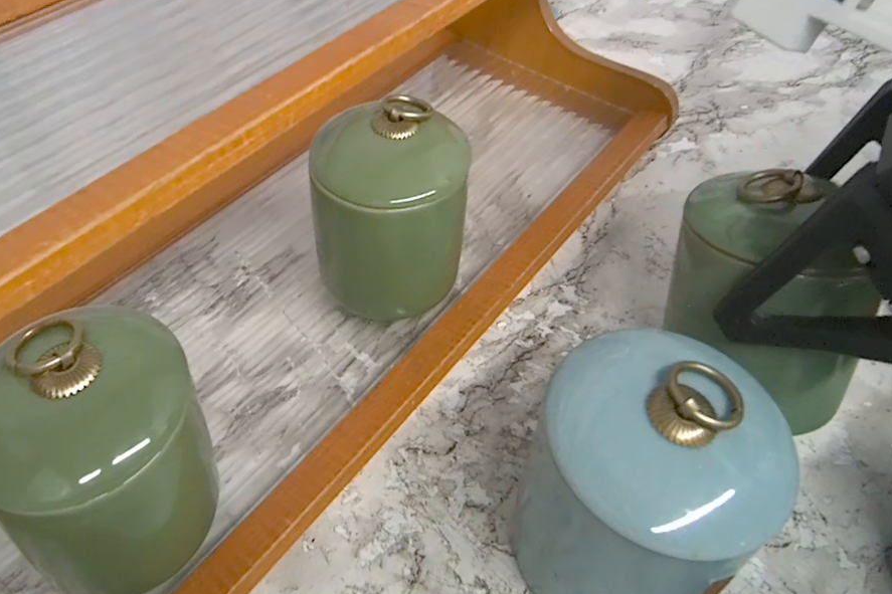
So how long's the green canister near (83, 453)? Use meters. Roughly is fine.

Roughly 0.10 m

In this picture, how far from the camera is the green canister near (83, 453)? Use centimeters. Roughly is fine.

Roughly 20 cm

